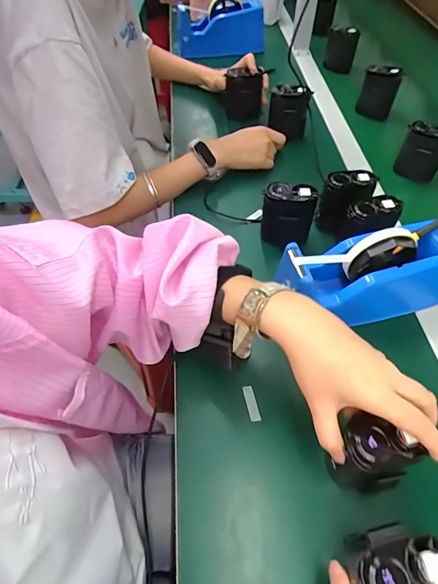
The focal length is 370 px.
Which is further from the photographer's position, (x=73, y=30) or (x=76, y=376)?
(x=73, y=30)

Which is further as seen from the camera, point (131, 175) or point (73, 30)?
point (131, 175)

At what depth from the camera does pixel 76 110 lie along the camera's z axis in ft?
1.438

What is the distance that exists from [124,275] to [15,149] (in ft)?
1.187

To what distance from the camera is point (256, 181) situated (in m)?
0.612

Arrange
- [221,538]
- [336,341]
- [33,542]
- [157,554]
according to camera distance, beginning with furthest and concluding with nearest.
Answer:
[157,554] → [221,538] → [336,341] → [33,542]

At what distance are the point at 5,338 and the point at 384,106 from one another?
774mm

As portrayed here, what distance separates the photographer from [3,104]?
19.71 inches

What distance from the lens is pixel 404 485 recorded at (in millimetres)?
346

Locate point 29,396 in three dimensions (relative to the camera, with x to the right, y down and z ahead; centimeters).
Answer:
(-13.1, 7.2, 26.4)

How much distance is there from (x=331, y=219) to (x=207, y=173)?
201 mm

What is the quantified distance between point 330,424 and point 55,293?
230 mm

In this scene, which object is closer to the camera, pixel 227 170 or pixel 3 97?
pixel 3 97

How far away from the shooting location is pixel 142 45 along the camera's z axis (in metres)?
0.655

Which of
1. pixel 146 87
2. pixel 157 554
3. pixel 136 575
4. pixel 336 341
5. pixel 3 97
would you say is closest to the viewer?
pixel 336 341

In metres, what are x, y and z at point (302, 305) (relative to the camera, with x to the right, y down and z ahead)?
(0.070, 0.011, 0.310)

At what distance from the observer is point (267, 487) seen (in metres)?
0.354

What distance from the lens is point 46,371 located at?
10.65 inches

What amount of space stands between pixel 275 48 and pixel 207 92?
1.098 feet

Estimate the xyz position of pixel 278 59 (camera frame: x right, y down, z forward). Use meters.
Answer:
(0.151, -0.591, 0.925)

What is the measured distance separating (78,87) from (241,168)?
10.39 inches

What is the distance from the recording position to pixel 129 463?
500 mm

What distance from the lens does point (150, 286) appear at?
34.4 cm
